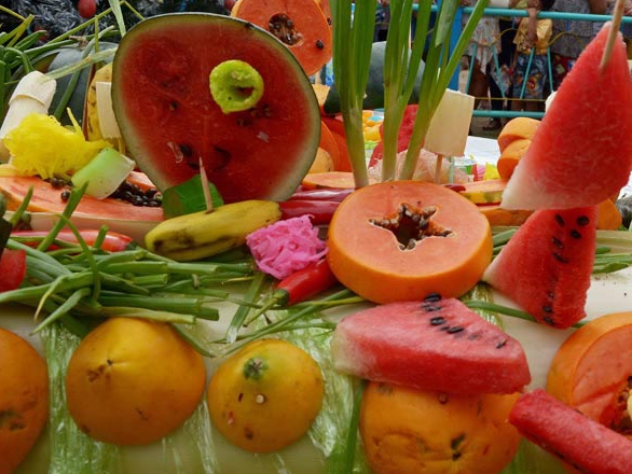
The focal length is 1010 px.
> What's the depth of the halved papaya at 84,209 in this frame? Measure in centimetres. Tell me briefly.
That's 84.8 cm.
> What's the depth of the spot at pixel 26,157 in this frame? Measure in centimetres. Tell me briefly.
That's 87.2 cm.
> What's the depth of the orange fruit at 409,241 in this frame? Measure in centimetres. Tell me briefly.
That's 83.6 cm.
> What's the depth of the banana at 210,229 in this frame? Measure in centimetres. Tell me briefly.
That's 81.6 cm.
> What's the depth of the watermelon half at 197,121 in this frame? Measure in centimetres. Tell me briefly.
That's 87.5 cm.
> What's the depth of the spot at pixel 553,250 in this frame? Measure in centimetres. Tell me briefly.
That's 76.9 cm.
> What's the z-distance of the spot at pixel 66,167 from the camera? Measure in centimetres. Tell me briefly.
Its depth is about 89.6 cm.
> What's the z-distance of the spot at pixel 237,97 from the camera? Measure in centimetres. Tell me briefly.
Around 83.3 cm.
